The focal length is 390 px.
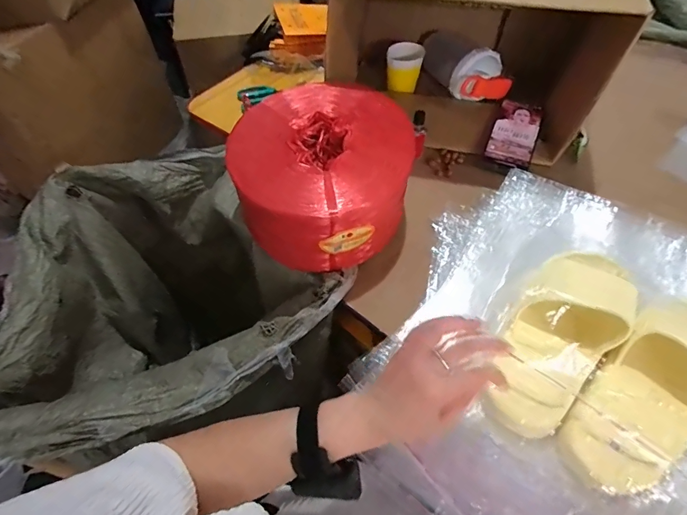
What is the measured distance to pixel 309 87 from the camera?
2.062 ft

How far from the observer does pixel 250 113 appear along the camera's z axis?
0.58 m

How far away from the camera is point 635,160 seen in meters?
0.73

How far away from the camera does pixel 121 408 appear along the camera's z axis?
0.50 meters

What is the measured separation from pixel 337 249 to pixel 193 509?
1.059 feet

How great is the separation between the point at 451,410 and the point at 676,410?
0.23 metres

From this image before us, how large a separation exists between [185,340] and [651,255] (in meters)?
0.83

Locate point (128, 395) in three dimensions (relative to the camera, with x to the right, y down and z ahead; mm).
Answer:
(-299, 191, 515)

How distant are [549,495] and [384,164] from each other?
40.3 centimetres

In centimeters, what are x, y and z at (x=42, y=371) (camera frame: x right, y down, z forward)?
(-44.6, 16.9, 54.1)

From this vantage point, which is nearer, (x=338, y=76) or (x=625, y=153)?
(x=338, y=76)

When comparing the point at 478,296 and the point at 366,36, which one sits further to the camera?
the point at 366,36

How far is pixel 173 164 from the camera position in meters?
0.71

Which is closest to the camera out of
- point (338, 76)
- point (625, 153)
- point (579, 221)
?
point (579, 221)

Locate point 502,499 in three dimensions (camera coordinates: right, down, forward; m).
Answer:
(0.155, 0.239, 0.400)

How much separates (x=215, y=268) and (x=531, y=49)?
0.77 metres

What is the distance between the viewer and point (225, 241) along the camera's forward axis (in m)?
0.82

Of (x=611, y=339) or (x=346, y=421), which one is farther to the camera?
(x=611, y=339)

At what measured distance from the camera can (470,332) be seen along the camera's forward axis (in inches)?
14.52

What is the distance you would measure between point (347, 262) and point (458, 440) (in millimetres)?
256

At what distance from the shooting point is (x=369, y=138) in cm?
55.0

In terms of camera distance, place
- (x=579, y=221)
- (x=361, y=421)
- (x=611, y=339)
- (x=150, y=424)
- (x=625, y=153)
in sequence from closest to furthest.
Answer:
(x=361, y=421) < (x=611, y=339) < (x=150, y=424) < (x=579, y=221) < (x=625, y=153)

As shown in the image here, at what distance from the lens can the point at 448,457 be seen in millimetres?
418
